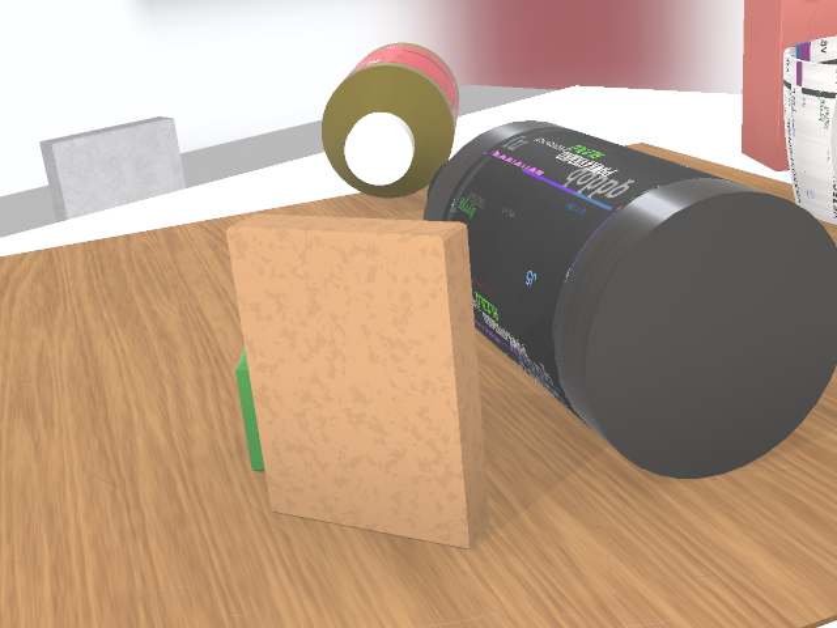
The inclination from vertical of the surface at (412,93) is 41°.
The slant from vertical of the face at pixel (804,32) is 0°.
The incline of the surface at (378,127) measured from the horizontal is 90°.
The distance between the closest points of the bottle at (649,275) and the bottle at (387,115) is 0.10 meters.
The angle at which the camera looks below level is 21°.
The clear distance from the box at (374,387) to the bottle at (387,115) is 0.23 meters.
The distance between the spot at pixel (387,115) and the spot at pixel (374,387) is 0.26 meters.
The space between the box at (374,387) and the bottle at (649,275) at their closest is 0.02 meters.
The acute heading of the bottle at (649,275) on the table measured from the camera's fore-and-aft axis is 17°.
